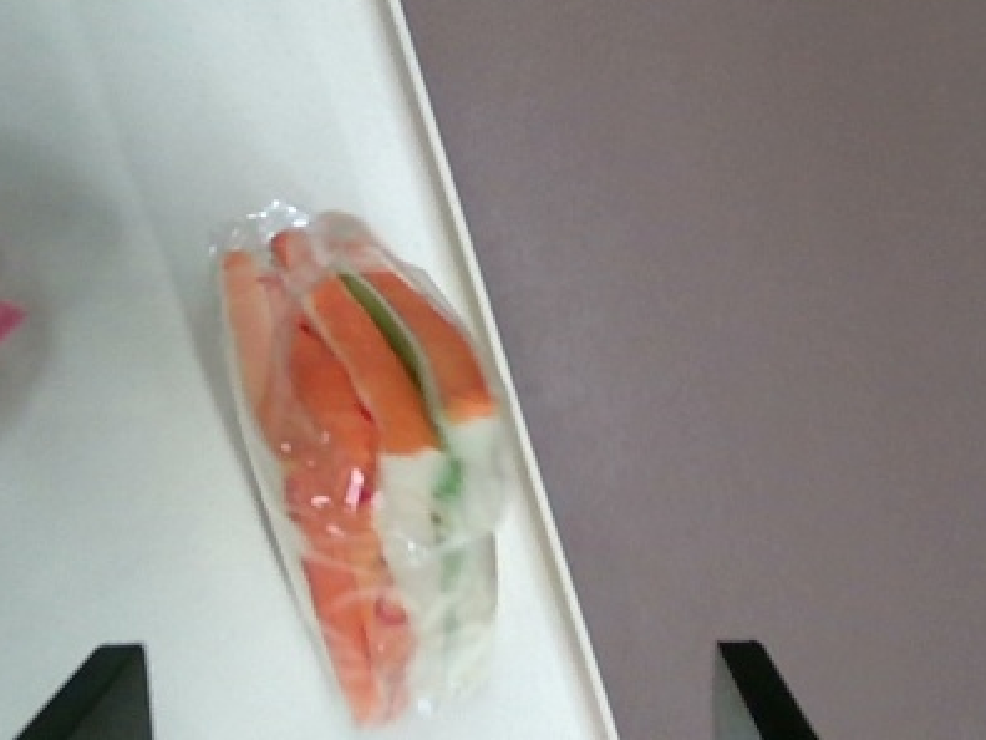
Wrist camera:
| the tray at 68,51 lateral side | left |
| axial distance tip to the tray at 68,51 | 12.8 cm |
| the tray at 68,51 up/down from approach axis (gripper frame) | 11.4 cm up |
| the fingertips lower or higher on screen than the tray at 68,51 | lower |
